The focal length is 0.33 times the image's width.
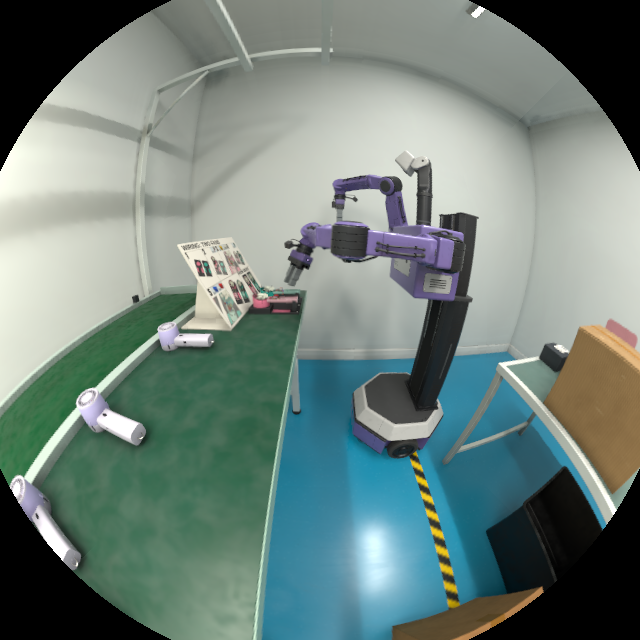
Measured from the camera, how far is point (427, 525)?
0.52 metres

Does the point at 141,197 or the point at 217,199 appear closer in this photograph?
the point at 141,197

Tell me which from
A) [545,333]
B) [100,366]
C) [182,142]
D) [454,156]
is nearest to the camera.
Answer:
[100,366]

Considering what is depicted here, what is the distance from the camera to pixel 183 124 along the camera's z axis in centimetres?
83.4

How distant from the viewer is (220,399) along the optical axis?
336 millimetres

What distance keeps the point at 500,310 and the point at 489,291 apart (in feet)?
1.02

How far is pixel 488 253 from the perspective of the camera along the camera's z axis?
1407 mm

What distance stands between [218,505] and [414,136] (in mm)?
2017

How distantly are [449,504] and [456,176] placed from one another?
2.14m

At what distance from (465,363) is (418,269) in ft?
5.29

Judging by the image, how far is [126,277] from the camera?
2.515 feet

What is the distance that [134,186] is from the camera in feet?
2.18

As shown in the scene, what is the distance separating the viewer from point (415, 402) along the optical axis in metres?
0.95

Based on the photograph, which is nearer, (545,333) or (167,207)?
(167,207)

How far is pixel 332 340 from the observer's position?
5.675 feet

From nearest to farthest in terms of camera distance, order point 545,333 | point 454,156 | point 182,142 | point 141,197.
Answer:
1. point 141,197
2. point 182,142
3. point 454,156
4. point 545,333

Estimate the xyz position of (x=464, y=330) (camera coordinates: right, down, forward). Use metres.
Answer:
(1.380, 0.100, 1.705)

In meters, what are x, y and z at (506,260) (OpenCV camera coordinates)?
(1.778, -0.567, 1.419)

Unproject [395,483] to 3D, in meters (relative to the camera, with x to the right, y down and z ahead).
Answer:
(0.363, 0.786, 0.764)

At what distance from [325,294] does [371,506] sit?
137.6 centimetres

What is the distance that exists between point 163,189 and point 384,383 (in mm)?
1824

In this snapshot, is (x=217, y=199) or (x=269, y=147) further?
(x=217, y=199)

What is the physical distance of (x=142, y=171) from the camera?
2.097 feet
